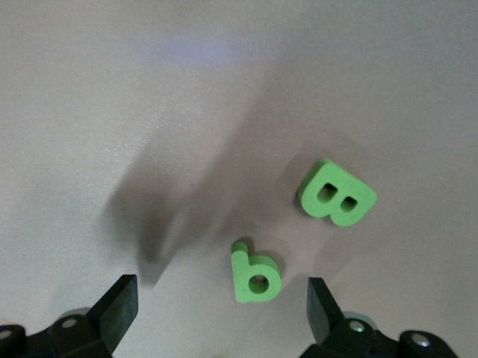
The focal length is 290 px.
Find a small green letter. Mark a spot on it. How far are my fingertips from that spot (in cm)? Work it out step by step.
Where the fingertips would meet: pixel (223, 291), depth ≈ 16.4 cm
Small green letter: pixel (248, 268), depth ≈ 14.4 cm
Forward = object depth - fingertip depth = 14.4 - 16.4 = -2.0 cm
Right of the fingertips ≈ 1.4 cm
Down from the fingertips ≈ -1.9 cm
Total distance = √(forward² + right² + down²) = √((-2.0)² + 1.4² + (-1.9)²) = 3.1 cm
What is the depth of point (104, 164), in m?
0.134
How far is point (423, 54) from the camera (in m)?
0.118
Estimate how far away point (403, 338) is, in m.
0.098
